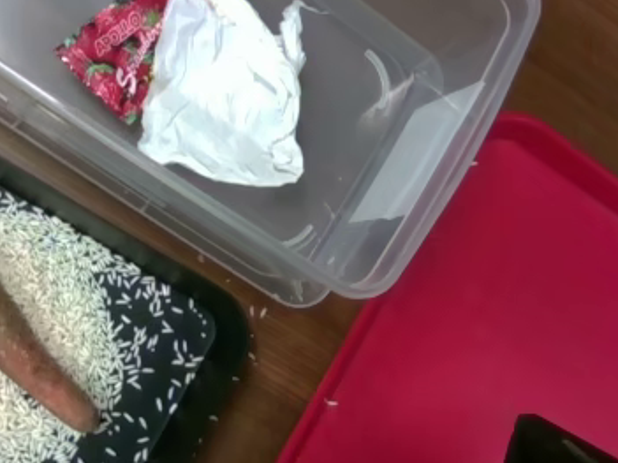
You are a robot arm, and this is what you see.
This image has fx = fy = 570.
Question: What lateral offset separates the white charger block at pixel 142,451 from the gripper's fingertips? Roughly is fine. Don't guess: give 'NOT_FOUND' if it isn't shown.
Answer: NOT_FOUND

